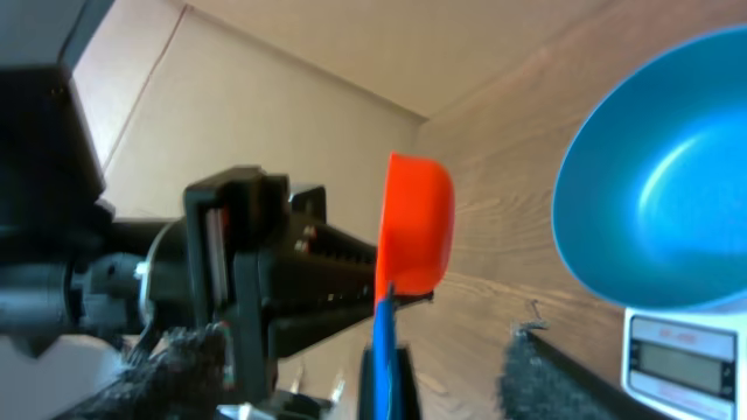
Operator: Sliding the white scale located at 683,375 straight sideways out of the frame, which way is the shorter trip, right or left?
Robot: right
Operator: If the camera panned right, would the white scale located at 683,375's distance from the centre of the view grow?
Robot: no
